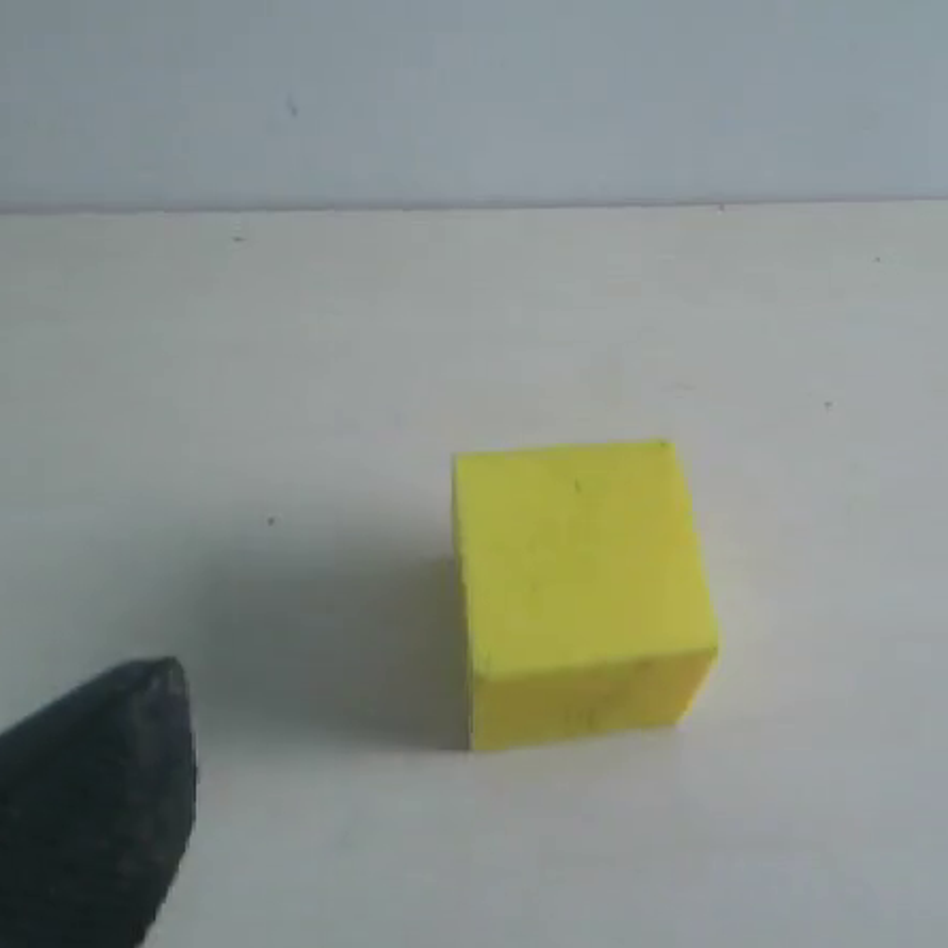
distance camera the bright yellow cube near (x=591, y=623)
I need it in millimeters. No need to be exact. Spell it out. Two hundred forty-nine millimetres
